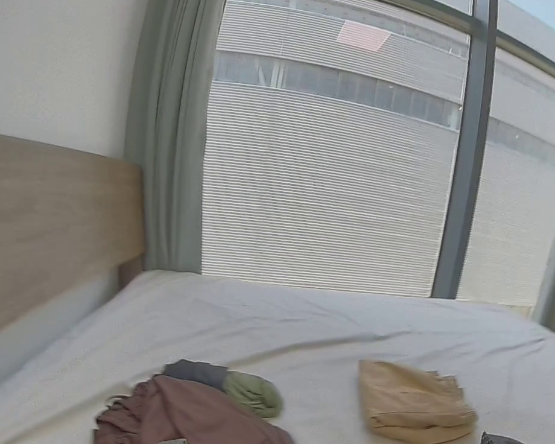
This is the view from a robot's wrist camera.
<question>Tell me the distance between the camera and point (60, 279). [meters] A rough figure will do. Reply in plain English.</question>
<answer>Seen from the camera, point (60, 279) lies at a depth of 0.8 m.</answer>
<question>is point (122, 57) closer than 3 m to the camera</question>
<answer>Yes.</answer>
<question>At what distance from the camera does point (260, 414) appear? [meters] A rough figure will do. Reply in plain English.</question>
<answer>The distance from the camera to point (260, 414) is 0.5 m.</answer>
<question>Is point (470, 15) or is point (201, 9) the farther one from the camera? Reply in plain English.</question>
<answer>Comparing how far point (470, 15) and point (201, 9) are from the camera, the farther is point (470, 15).</answer>
